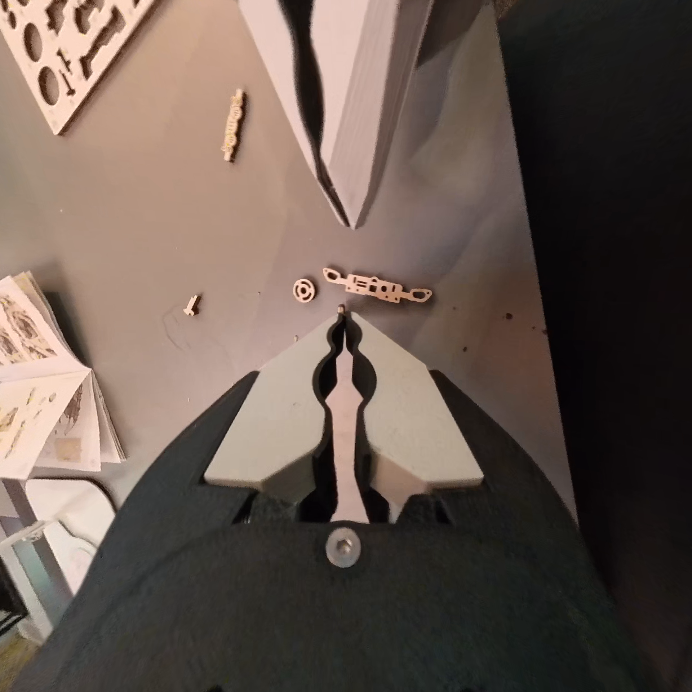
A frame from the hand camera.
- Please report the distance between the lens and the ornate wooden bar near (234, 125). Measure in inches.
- 5.9 inches
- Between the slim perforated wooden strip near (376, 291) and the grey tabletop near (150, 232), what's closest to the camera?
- the slim perforated wooden strip
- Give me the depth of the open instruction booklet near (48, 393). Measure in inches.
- 10.1 inches
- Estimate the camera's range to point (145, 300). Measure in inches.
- 8.3 inches
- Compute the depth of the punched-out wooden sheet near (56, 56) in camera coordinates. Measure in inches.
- 7.1 inches
